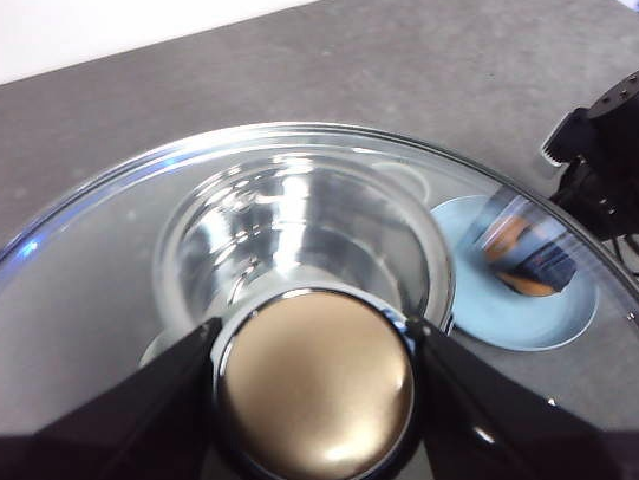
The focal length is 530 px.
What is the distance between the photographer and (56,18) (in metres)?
0.689

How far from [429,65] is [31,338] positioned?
2.135ft

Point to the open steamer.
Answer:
(306, 235)

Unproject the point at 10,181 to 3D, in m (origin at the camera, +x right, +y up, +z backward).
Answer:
(-0.359, 0.068, -0.622)

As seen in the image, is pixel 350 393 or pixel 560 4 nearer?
pixel 350 393

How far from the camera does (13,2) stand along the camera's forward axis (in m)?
0.645

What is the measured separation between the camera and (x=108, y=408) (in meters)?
0.088

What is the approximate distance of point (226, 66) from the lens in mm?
782

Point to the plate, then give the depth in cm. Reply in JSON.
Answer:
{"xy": [525, 319], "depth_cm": 56.2}

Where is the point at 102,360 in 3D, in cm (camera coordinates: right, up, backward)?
(-20.8, -11.5, -51.8)

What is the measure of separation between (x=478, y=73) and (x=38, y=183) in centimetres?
63.1

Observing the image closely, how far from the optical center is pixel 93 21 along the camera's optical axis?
2.365 feet

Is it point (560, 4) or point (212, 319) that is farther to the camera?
point (560, 4)

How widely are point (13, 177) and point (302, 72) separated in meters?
0.410

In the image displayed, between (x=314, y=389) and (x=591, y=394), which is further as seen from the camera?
(x=591, y=394)

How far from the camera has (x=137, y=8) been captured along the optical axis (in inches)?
29.21

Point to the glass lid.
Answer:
[105,294]

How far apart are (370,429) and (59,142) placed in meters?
0.673

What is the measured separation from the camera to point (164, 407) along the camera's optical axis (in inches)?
3.69

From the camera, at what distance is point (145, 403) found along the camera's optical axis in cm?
9.0
